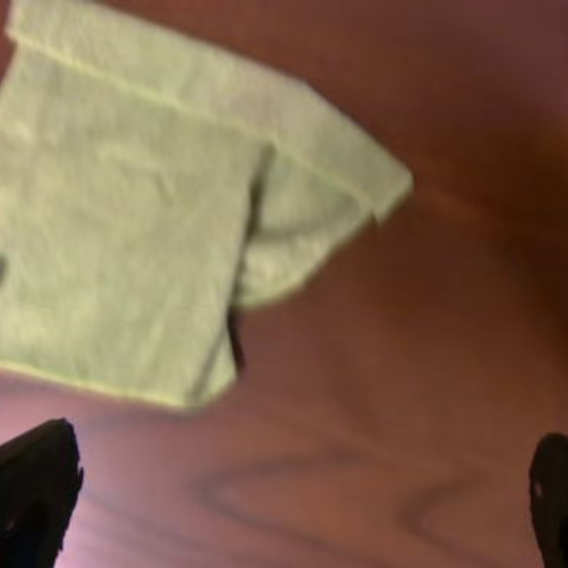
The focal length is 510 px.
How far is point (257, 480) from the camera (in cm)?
33.2
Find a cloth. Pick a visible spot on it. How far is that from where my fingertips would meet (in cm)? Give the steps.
Where the fingertips would meet: pixel (302, 470), depth ~ 9.5 cm
Cloth: pixel (120, 237), depth ~ 34.0 cm
Ahead = object depth - fingertip depth = 34.0 - 9.5 = 24.5 cm
Right of the fingertips ~ -12.1 cm
Down from the fingertips ~ -6.4 cm
Distance = sqrt(ahead**2 + right**2 + down**2) = sqrt(24.5**2 + (-12.1)**2 + (-6.4)**2) = 28.1 cm
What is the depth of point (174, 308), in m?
0.31
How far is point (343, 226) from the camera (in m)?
0.35
